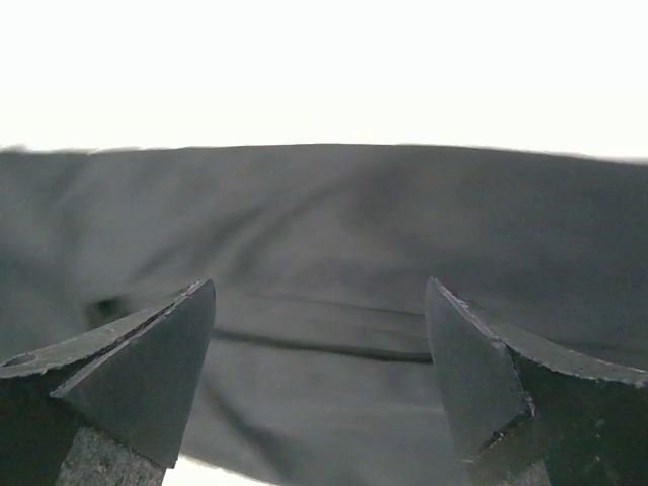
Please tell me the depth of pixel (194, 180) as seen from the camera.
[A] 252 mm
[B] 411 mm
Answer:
A
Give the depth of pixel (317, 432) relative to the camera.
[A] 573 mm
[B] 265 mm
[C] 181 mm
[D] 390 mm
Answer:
B
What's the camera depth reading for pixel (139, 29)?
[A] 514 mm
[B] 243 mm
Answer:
B
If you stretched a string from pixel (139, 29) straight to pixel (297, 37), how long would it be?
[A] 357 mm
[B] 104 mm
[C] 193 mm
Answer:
B
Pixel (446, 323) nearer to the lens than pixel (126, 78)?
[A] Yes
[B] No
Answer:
A
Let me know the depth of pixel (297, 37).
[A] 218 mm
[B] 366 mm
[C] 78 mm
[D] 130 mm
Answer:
A
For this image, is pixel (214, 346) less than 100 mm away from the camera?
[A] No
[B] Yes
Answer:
A
